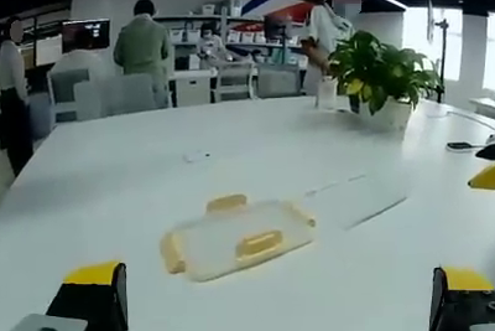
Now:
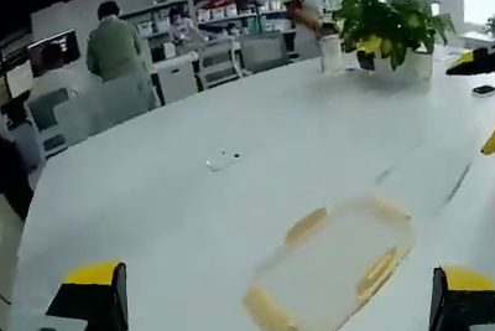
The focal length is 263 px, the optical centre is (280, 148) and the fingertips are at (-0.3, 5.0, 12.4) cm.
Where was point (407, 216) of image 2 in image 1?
[310, 220]
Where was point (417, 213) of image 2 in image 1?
[326, 223]
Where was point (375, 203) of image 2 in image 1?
[290, 206]
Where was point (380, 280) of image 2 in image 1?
[262, 253]
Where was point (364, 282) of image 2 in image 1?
[243, 246]
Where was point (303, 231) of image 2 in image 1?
[223, 208]
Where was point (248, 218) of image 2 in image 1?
[194, 195]
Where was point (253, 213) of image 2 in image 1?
[199, 193]
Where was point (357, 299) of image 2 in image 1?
[236, 259]
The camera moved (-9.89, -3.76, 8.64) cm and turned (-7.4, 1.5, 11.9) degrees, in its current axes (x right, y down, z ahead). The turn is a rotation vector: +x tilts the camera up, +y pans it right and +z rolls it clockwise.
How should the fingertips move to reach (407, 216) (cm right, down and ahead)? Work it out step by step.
In image 1: (310, 220)
Lens distortion: too large to triangulate
Depth ≈ 28.7 cm
Right of the camera ≈ 15.6 cm
Down from the camera ≈ 8.3 cm
Offset = (right, down, depth) − fingertips = (15.6, 8.3, 28.7) − (-0.3, 5.0, 12.4) = (15.9, 3.3, 16.3) cm
Between the fingers? no
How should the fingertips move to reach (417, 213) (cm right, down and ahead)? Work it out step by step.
In image 1: (326, 223)
Lens distortion: too large to triangulate
Depth ≈ 29.2 cm
Right of the camera ≈ 17.3 cm
Down from the camera ≈ 8.3 cm
Offset = (right, down, depth) − fingertips = (17.3, 8.3, 29.2) − (-0.3, 5.0, 12.4) = (17.6, 3.3, 16.8) cm
Between the fingers? no
